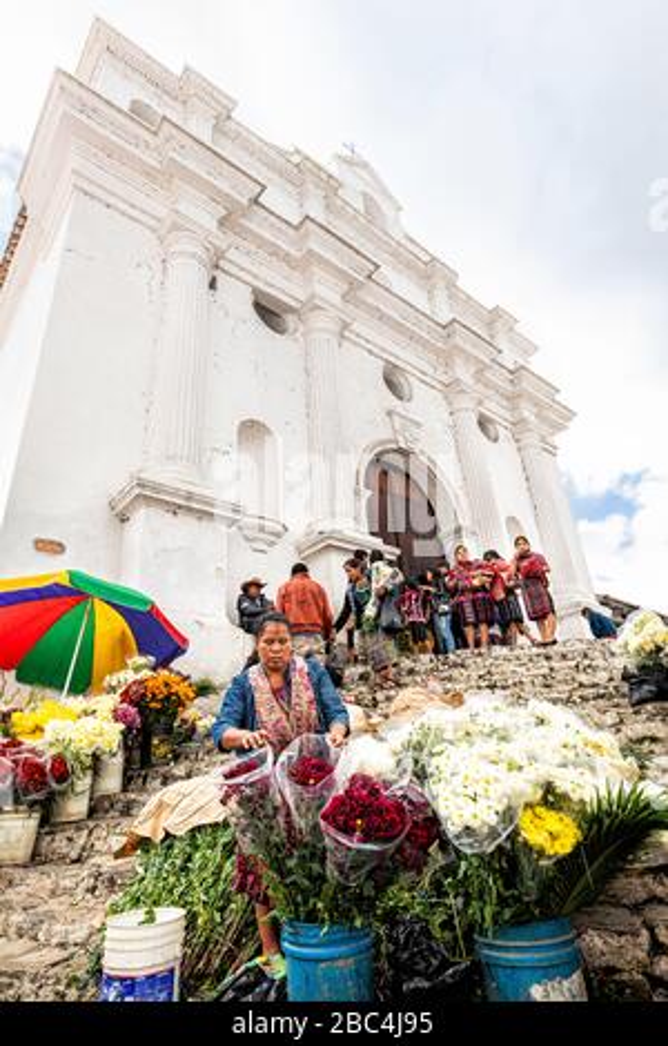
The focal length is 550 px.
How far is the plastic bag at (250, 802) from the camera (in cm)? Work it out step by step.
Edges: (241, 756), (255, 855)
Physical size ≈ 35.6 cm
Size in the image = √((255 - 241)² + (855 - 756)²) = 100 px
Depth = focal length · physical size / size in the image = 550 · 35.6 / 100 = 195.8 cm
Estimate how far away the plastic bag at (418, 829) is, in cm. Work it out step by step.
Edges: (415, 784), (412, 871)
Physical size ≈ 28.7 cm
Size in the image = √((415 - 412)² + (871 - 784)²) = 87 px
Depth = focal length · physical size / size in the image = 550 · 28.7 / 87 = 181.4 cm
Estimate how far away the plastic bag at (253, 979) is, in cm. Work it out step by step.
Edges: (214, 992), (286, 991)
Physical size ≈ 25.3 cm
Size in the image = √((286 - 214)² + (992 - 991)²) = 72 px
Depth = focal length · physical size / size in the image = 550 · 25.3 / 72 = 193.3 cm
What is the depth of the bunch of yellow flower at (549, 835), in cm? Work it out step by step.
Edges: (518, 831), (581, 831)
Physical size ≈ 18.7 cm
Size in the image = 581 - 518 = 63 px
Depth = focal length · physical size / size in the image = 550 · 18.7 / 63 = 163.3 cm
